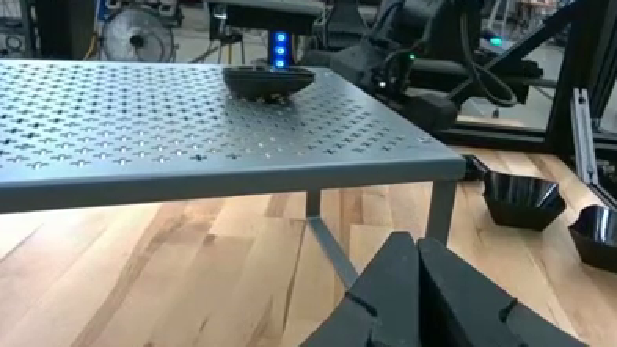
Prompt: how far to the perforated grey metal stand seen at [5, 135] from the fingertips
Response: approx. 22.5 centimetres

